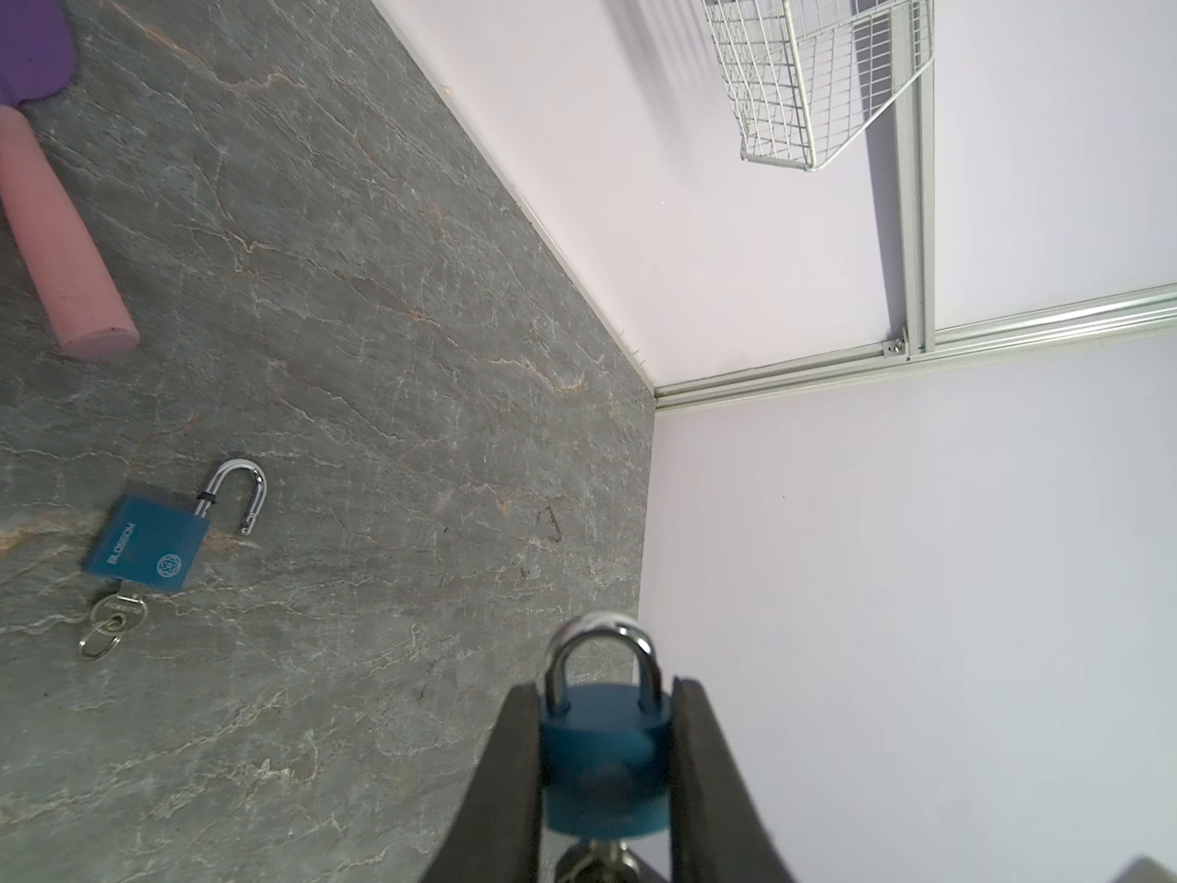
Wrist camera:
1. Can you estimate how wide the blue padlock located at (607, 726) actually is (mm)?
21 millimeters.
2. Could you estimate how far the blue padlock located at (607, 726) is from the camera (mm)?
79 millimeters.
